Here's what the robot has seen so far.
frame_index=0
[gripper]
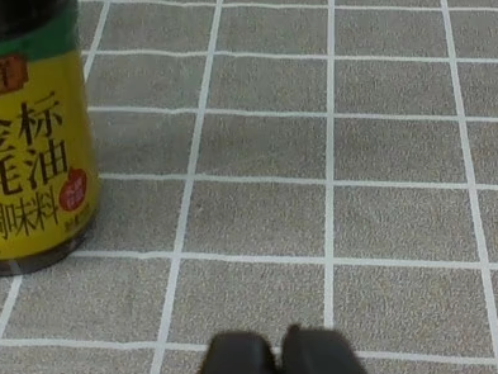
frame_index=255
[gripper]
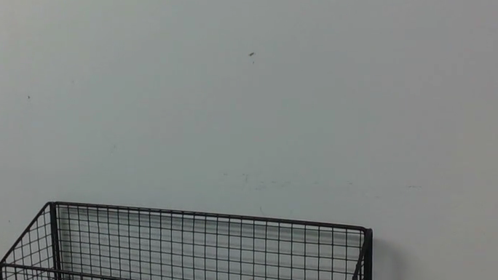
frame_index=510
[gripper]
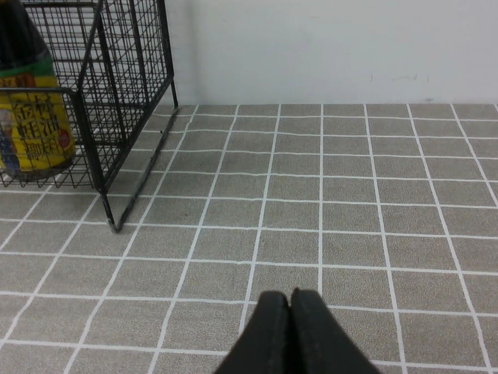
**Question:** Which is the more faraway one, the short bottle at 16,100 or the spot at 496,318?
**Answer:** The short bottle at 16,100.

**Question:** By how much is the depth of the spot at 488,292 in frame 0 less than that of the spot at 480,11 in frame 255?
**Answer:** 193mm.

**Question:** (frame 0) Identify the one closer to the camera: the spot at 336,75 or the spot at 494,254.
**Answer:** The spot at 494,254.

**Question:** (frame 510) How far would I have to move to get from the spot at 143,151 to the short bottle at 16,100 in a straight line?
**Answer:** Around 148mm.

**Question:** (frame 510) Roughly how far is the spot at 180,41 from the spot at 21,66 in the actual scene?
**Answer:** Around 232mm.

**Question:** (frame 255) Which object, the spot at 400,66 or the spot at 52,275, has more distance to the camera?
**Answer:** The spot at 52,275.

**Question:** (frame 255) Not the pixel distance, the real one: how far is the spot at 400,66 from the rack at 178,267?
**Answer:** Around 311mm.

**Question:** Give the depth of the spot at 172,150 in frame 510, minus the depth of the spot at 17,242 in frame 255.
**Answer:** -204mm.

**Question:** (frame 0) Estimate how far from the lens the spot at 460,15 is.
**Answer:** Around 505mm.

